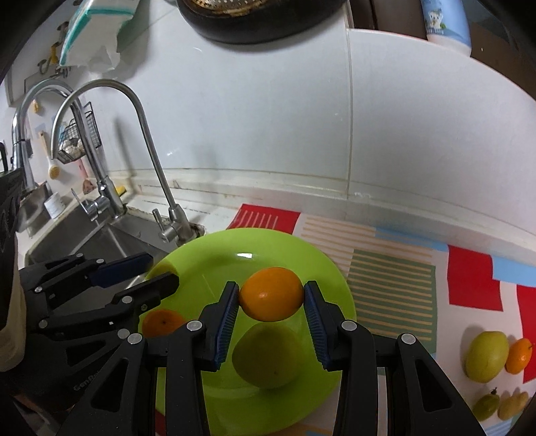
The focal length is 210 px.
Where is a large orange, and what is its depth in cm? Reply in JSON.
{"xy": [272, 294], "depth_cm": 10.7}
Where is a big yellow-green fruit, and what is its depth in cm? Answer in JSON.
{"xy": [268, 355], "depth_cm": 10.9}
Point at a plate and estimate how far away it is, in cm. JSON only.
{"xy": [198, 259], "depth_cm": 22.8}
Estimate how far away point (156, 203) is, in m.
0.393
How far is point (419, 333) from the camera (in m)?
0.138
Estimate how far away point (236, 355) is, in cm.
11.6
